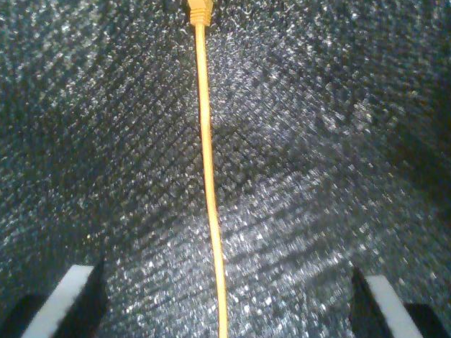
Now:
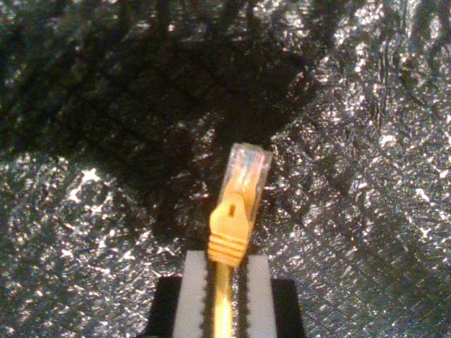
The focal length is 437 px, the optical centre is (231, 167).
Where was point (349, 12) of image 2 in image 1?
out of view
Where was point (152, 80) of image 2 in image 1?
out of view
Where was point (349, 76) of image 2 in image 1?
out of view
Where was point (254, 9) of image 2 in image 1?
out of view
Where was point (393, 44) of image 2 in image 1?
out of view
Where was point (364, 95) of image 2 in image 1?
out of view
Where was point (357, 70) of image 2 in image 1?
out of view
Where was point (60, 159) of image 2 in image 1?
out of view
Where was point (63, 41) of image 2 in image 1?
out of view
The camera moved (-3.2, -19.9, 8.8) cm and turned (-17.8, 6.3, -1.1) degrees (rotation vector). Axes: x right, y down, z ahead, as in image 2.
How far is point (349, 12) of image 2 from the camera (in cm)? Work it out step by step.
In image 1: out of view, so can't triangulate
Depth: about 12.5 cm
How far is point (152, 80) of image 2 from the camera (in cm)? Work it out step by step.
In image 1: out of view, so can't triangulate
Depth: about 12.2 cm
